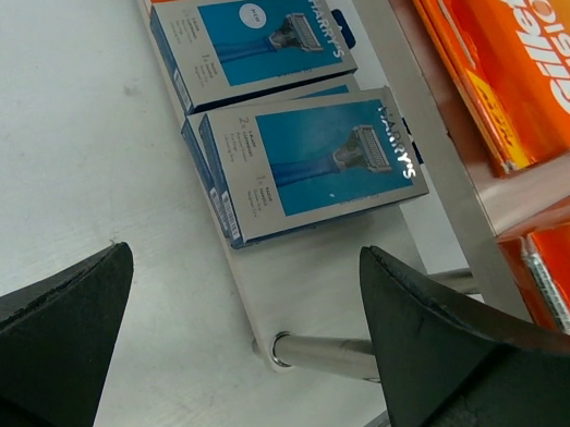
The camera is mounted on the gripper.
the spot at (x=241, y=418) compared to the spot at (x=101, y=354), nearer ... the spot at (x=101, y=354)
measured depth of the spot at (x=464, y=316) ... 9 cm
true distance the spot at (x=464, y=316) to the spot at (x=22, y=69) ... 49 cm
